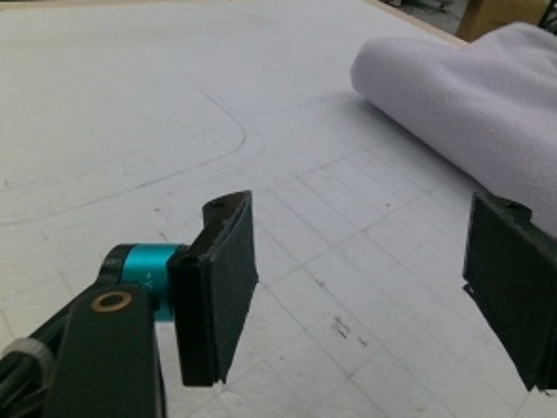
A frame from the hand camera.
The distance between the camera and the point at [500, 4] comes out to 2.32 m.
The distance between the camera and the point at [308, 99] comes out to 0.29 m.
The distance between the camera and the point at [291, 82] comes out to 0.31 m.
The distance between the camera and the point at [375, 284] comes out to 0.17 m.
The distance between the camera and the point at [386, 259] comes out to 0.19 m.
